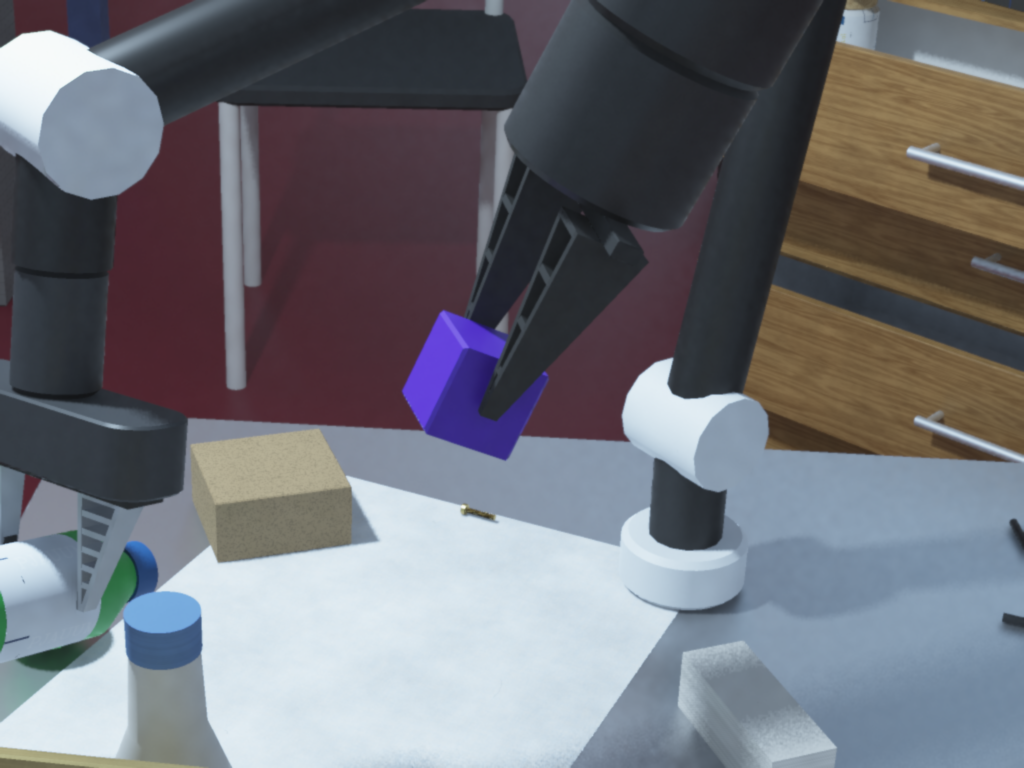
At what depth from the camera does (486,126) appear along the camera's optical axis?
3.03 metres

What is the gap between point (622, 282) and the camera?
0.61 meters

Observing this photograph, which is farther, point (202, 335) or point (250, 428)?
point (202, 335)

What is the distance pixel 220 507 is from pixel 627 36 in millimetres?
680

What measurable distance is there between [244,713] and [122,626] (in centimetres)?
11.8

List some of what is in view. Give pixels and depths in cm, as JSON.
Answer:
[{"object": "cube", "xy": [463, 386], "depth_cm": 63.6}, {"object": "box", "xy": [270, 495], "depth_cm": 120.8}]

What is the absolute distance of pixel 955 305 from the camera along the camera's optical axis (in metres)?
1.97

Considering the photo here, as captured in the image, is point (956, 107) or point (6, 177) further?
point (6, 177)

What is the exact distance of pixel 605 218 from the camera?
23.52 inches

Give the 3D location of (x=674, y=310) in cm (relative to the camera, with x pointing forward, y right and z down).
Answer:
(310.5, 26.4, -11.9)

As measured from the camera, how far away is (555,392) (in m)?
2.82

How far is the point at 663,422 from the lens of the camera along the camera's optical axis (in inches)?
45.26

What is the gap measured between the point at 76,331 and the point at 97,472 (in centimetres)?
6.9

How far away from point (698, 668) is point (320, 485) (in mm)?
290

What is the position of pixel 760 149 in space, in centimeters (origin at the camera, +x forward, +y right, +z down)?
(109.4, 14.2, -13.4)

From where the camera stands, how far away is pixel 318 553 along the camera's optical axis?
4.037ft

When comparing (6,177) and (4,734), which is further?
(6,177)

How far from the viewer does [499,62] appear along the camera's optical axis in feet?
8.94
